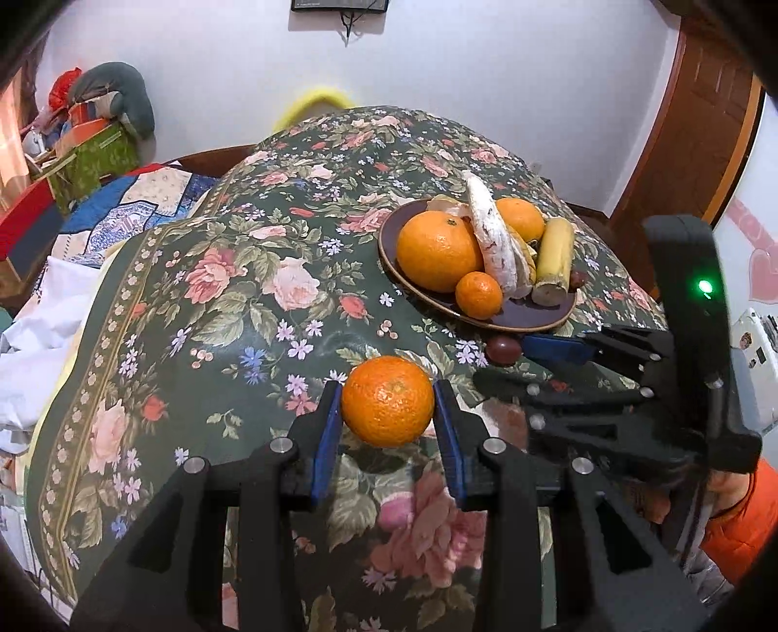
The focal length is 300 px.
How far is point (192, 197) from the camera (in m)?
0.638
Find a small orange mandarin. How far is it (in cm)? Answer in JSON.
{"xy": [387, 401], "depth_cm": 10.2}
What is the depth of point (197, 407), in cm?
12.8
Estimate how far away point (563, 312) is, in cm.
22.4
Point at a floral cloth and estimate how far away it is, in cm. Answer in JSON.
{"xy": [233, 301], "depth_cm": 17.9}
